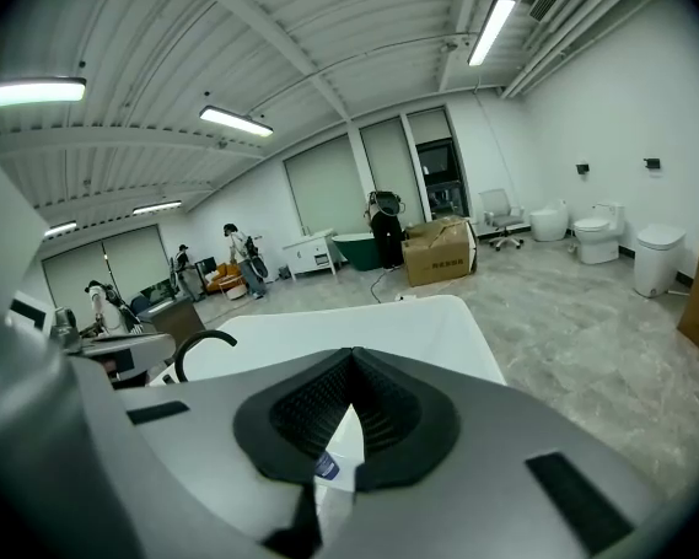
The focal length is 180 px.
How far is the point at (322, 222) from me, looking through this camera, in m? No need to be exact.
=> 3.78
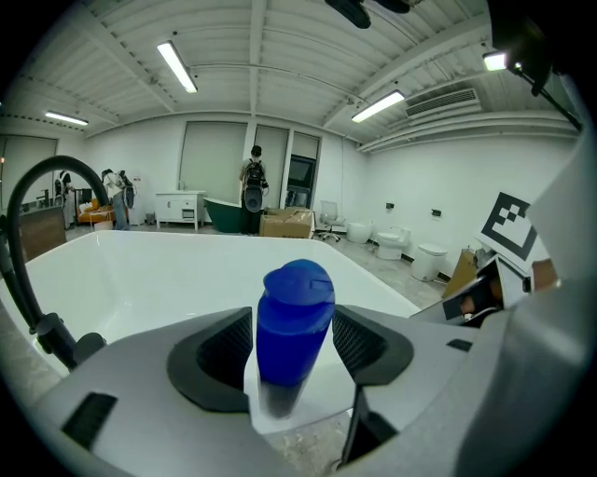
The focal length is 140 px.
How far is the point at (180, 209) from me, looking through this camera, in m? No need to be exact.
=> 2.39
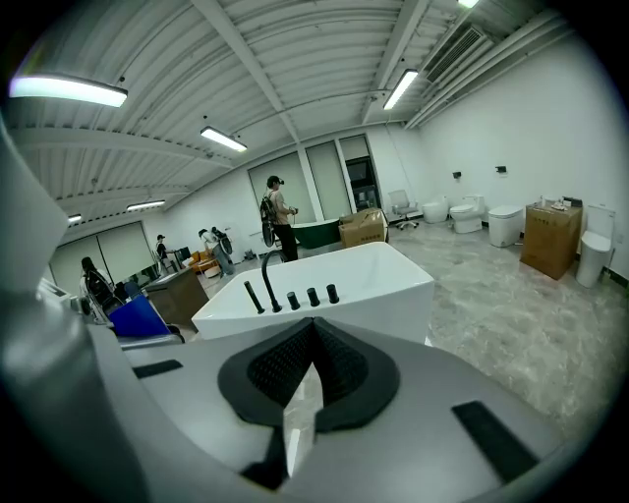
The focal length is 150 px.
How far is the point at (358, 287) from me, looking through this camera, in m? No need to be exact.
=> 1.29
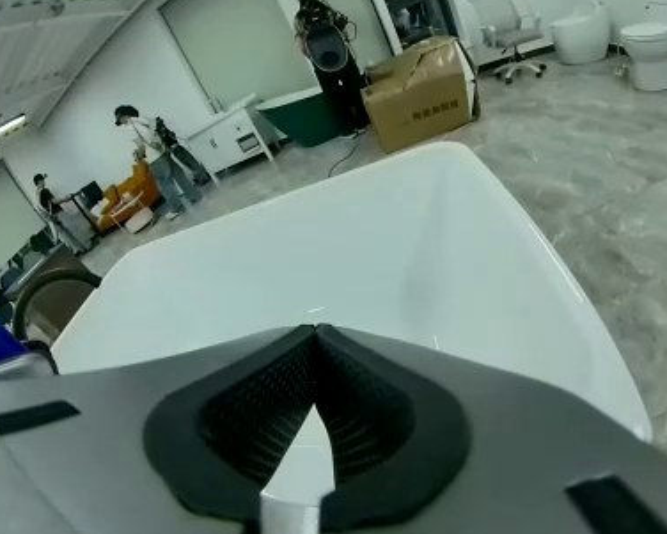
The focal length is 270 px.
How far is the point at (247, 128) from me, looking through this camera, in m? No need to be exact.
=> 2.77
